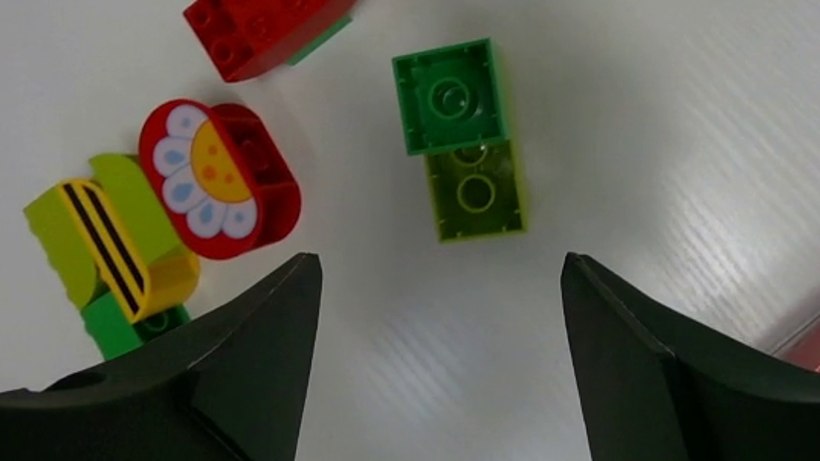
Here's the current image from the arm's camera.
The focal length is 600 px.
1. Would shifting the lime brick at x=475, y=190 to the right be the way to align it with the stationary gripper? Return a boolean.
False
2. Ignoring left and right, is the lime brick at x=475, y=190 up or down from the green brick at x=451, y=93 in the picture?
Down
